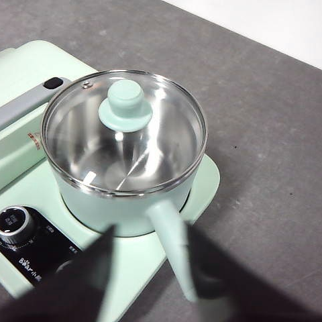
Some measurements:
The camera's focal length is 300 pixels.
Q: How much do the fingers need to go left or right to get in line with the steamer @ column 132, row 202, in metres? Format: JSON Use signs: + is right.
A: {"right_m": -0.016}
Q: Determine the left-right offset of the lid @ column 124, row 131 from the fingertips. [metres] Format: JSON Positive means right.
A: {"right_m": -0.022}
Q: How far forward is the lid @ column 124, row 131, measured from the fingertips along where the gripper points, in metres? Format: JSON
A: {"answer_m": 0.151}
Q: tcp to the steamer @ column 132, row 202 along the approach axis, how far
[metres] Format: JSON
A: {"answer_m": 0.121}
